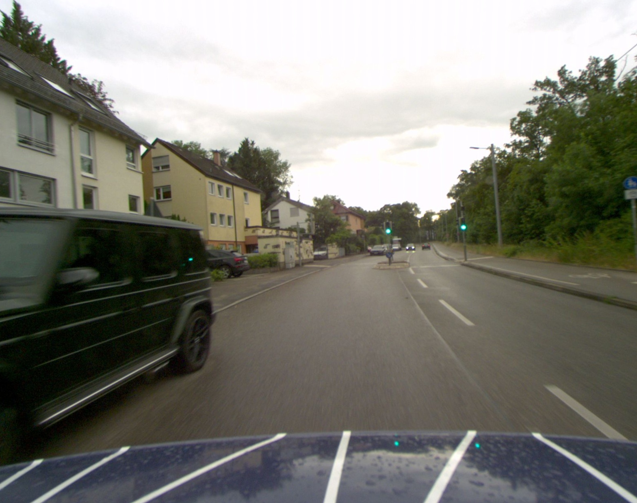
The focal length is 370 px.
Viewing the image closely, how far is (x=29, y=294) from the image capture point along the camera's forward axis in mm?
2760

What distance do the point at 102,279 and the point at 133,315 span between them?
0.44 m

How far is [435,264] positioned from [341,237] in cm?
2296

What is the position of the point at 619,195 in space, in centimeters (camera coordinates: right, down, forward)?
(1360, -254, 1553)

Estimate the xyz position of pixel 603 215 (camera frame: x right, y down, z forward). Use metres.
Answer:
(13.47, -1.71, 16.33)

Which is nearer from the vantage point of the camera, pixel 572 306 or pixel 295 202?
pixel 572 306

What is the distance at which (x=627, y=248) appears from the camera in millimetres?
12938

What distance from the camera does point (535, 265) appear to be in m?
16.7

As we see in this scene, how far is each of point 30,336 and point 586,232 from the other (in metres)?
21.5

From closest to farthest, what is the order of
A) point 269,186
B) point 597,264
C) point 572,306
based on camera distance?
1. point 572,306
2. point 597,264
3. point 269,186

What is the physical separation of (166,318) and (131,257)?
0.89m

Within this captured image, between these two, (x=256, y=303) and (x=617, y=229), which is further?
(x=617, y=229)

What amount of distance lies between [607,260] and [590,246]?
5.54 feet

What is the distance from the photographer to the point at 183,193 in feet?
106

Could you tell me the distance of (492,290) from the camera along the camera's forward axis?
11343 millimetres

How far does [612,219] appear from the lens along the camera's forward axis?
16.6 meters

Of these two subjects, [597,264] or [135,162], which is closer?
[597,264]

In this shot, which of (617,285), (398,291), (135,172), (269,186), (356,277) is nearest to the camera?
(617,285)

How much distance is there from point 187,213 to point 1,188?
49.0 ft

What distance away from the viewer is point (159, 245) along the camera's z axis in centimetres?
440

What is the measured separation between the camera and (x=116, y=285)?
11.8 feet

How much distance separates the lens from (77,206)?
1758 centimetres

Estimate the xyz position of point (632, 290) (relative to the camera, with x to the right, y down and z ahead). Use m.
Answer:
(7.77, 0.97, 8.50)
